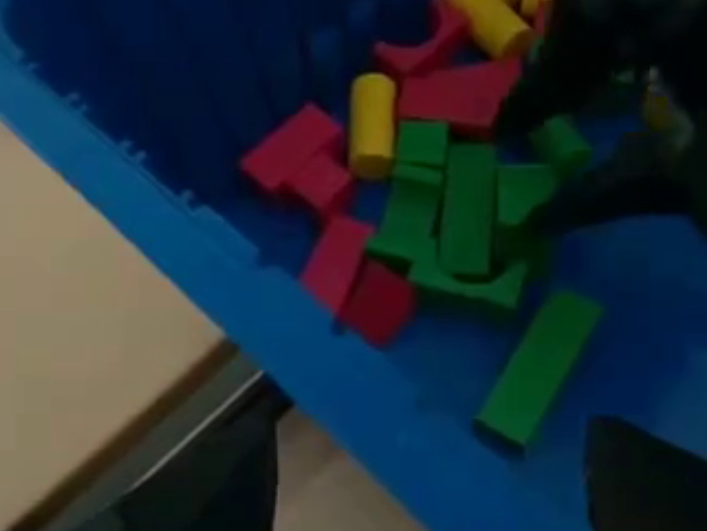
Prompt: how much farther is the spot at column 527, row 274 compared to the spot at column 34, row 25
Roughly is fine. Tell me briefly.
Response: 88 millimetres, approximately.

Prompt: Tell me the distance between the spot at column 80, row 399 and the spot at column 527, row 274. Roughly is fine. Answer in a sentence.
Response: I'd say 284 millimetres.

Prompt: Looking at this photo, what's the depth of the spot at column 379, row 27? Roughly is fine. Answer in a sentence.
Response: The depth is 463 millimetres.

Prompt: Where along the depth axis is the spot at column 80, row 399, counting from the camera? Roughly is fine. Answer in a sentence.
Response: The depth is 445 millimetres.

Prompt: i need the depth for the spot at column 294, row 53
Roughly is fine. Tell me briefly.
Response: Around 426 millimetres.

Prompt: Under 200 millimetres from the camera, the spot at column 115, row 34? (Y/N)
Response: N

